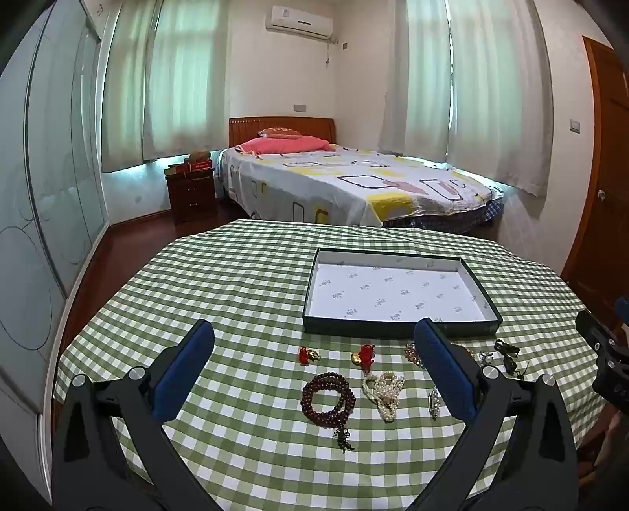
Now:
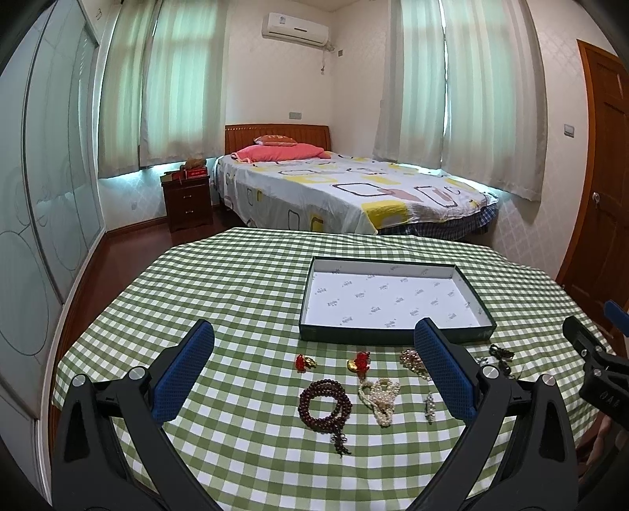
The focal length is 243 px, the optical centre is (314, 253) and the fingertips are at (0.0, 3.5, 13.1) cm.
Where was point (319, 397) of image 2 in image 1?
[322, 391]
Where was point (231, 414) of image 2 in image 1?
[233, 407]
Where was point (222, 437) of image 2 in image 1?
[223, 431]
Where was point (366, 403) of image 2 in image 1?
[370, 397]
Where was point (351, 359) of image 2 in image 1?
[355, 352]
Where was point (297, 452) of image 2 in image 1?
[299, 447]
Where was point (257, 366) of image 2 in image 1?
[260, 359]
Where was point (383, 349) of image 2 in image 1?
[388, 342]
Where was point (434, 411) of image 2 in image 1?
[438, 406]
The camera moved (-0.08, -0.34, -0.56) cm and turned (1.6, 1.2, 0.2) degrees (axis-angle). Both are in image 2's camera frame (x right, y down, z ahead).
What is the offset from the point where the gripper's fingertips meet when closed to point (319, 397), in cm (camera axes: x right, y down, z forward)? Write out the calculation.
Match in image 1: (322, 391)
Lens distortion: too large to triangulate
Estimated depth ≈ 25.8 cm
Right of the camera ≈ 0.6 cm
Down from the camera ≈ 17.5 cm
From the fingertips = (right, down, depth) - fingertips = (0.6, 17.5, 25.8) - (0.0, 3.5, 13.1) = (0.6, 14.0, 12.7) cm
Between the fingers? no
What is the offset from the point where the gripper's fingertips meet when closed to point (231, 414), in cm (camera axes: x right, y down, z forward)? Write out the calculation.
Match in image 1: (233, 407)
Lens distortion: too large to triangulate
Estimated depth ≈ 22.6 cm
Right of the camera ≈ -9.7 cm
Down from the camera ≈ 18.8 cm
From the fingertips = (right, down, depth) - fingertips = (-9.7, 18.8, 22.6) - (0.0, 3.5, 13.1) = (-9.7, 15.3, 9.5) cm
Between the fingers? no
